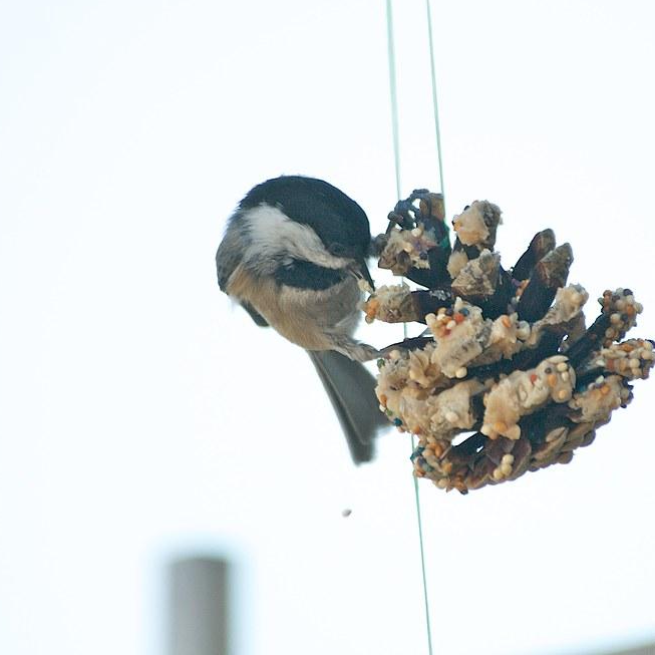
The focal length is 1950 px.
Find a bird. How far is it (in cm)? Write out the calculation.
Location: (309, 286)
Edge pixels: (268, 180), (373, 454)
Apparent span = sqrt((373 - 268)**2 + (454 - 180)**2) = 293 px
True span ~ 9.5 cm
Depth = focal length * true span / apparent span = 1950 * 9.5 / 293 = 63.2 cm
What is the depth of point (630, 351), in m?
0.500
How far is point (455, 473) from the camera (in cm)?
50.4
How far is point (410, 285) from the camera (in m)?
0.524
